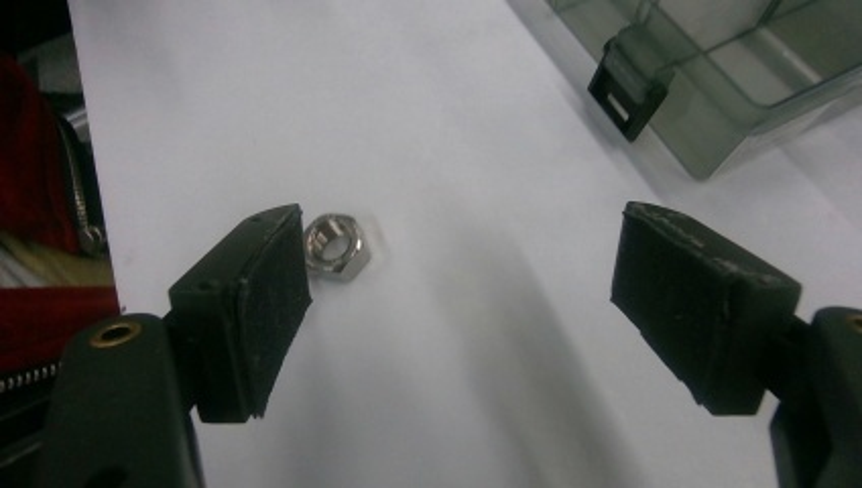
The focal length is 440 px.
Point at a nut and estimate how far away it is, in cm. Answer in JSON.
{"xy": [336, 247], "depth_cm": 15.9}
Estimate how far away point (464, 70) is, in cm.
18.4
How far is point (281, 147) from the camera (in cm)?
18.1
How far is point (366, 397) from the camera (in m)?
0.139
